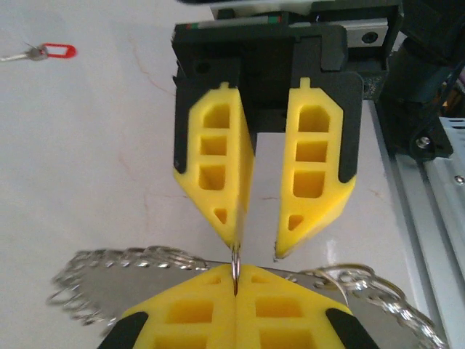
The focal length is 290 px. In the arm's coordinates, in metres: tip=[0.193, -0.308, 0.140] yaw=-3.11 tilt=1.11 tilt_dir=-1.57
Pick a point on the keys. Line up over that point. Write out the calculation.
Keys: pixel (45, 51)
Where the gripper would land: (224, 339)
Error right in the image ≈ -0.238 m
Error up in the image ≈ 0.319 m
Image right, in the arm's axes = (cos(yaw), sin(yaw)) = (cos(-3.11), sin(-3.11)) = (-1.000, -0.032)
Image up, in the arm's axes = (-sin(yaw), cos(yaw)) = (0.032, -1.000)
Move = error right × image right + error up × image up = -0.238 × (-1.000, -0.032) + 0.319 × (0.032, -1.000) = (0.248, -0.311) m
New position = tip + move = (0.193, -0.308) + (0.248, -0.311) = (0.441, -0.619) m
Distance to move = √(0.248² + (-0.311)²) = 0.398 m
Lined up already (within 0.02 m)? 0.398 ≥ 0.02, so no
